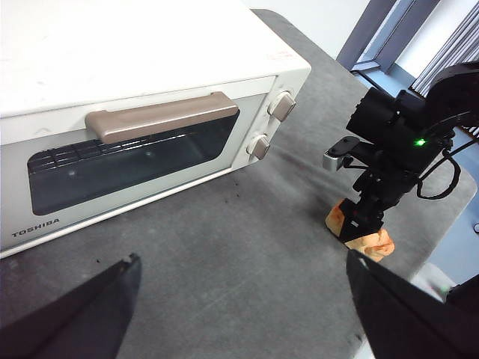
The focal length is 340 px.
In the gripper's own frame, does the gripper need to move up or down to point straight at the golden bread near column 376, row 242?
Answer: For pointing at the golden bread near column 376, row 242, the required vertical shift in the gripper's frame is down.
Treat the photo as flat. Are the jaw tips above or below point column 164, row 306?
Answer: In the photo, the jaw tips are above point column 164, row 306.
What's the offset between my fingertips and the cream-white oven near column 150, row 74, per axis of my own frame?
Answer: It's 3.2 inches to the left, 2.1 inches up and 7.7 inches forward.
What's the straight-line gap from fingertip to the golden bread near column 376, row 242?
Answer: The fingertips are 16.9 inches from the golden bread near column 376, row 242.
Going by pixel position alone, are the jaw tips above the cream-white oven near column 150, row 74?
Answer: No.
